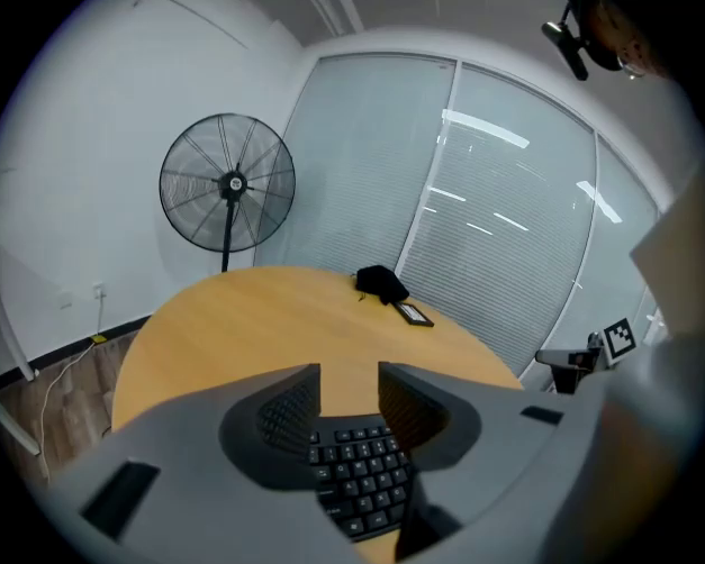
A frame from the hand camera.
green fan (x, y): No green fan in view.
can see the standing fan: Yes.
